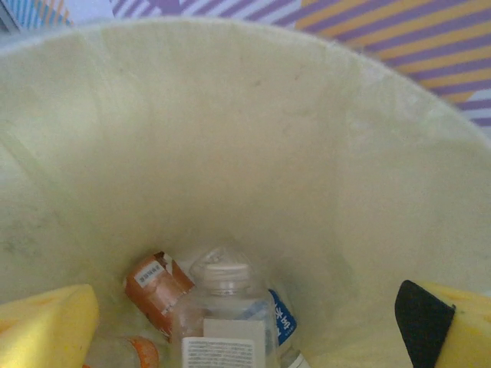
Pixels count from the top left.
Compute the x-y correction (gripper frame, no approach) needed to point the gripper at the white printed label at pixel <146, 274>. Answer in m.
Left by 0.089 m / down by 0.121 m.

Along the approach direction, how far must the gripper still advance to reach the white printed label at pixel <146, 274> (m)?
0.141 m.

